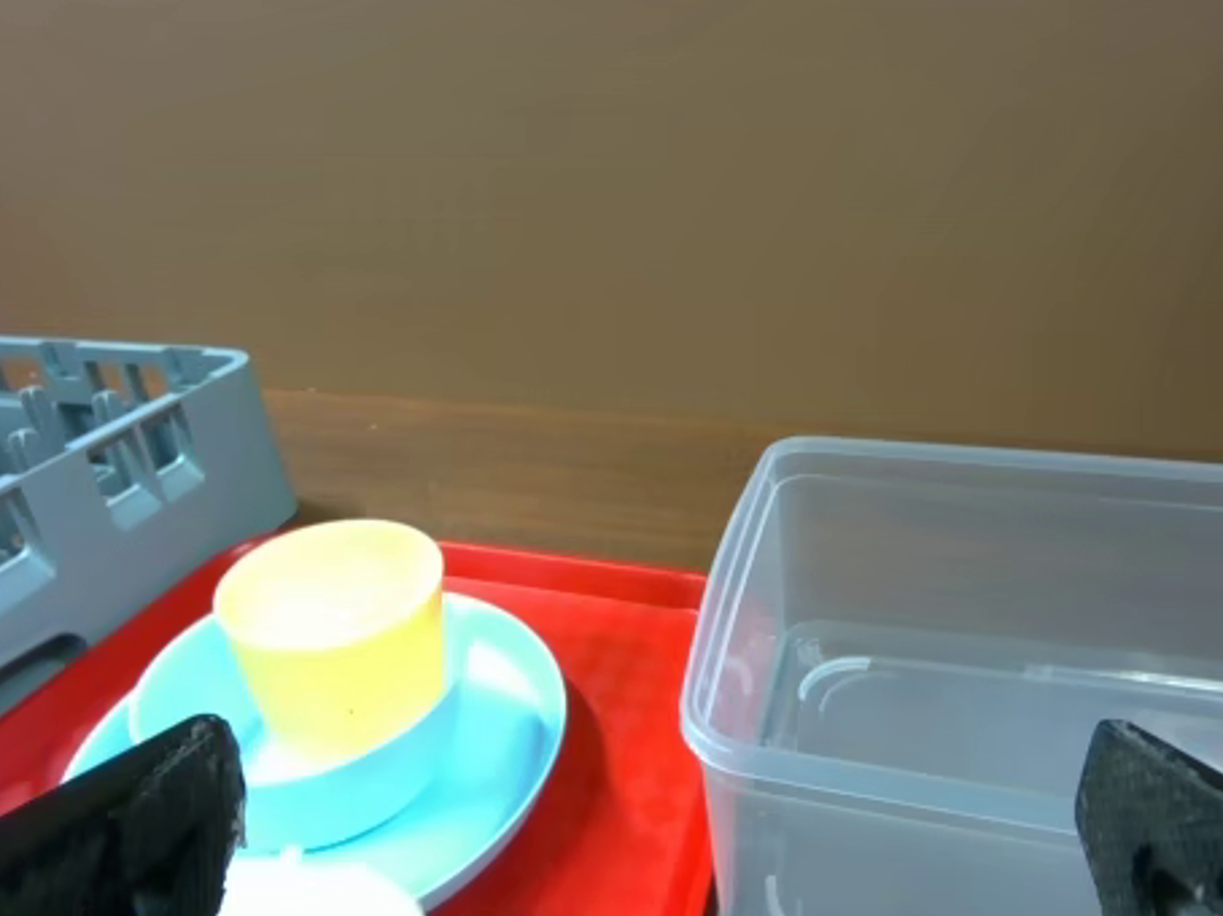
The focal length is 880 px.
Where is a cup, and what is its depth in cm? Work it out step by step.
Location: (329, 599)
Edge pixels: (300, 528), (397, 733)
Apparent size = sqrt((397 - 300)**2 + (733 - 528)**2) = 227 px
True size ~ 8.3 cm
Depth = focal length * true size / apparent size = 880 * 8.3 / 227 = 32.2 cm
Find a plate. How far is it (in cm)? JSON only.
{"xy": [432, 847], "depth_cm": 29.3}
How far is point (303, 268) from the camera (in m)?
0.677
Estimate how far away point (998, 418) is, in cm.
58.6
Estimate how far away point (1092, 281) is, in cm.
53.5
